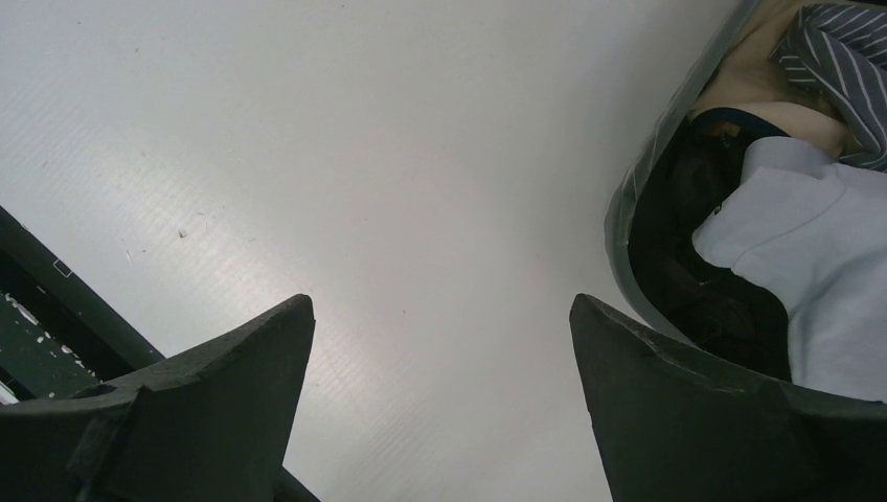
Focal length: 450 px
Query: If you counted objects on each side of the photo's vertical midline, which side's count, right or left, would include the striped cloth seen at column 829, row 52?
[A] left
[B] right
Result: [B] right
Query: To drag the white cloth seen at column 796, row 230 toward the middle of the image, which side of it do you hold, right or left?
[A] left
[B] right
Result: [A] left
